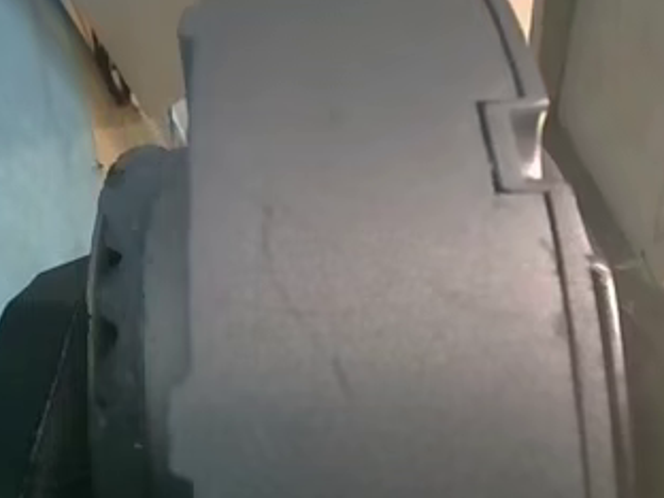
1. How much distance separates the camera from the point at (390, 237) in m? Digits only.
0.066
2. From where this photo was taken, how far away is the point at (341, 54) in m? Digits only.
0.074
3. The point at (347, 226) — depth in m? Digits only.
0.066
4. What's the 3D distance the point at (341, 54) to the point at (475, 445) in m? Digits only.
0.035
5. Give me the direct distance from the point at (267, 32) to the point at (390, 237). Report lengths in m. Digits only.
0.023
6. The point at (267, 32) is how far from the camera in m? Digits only.
0.076
7. dist the point at (347, 226) to the point at (154, 305) in m? Digits only.
0.018
8. the depth at the point at (337, 343) in m? Digits only.
0.063
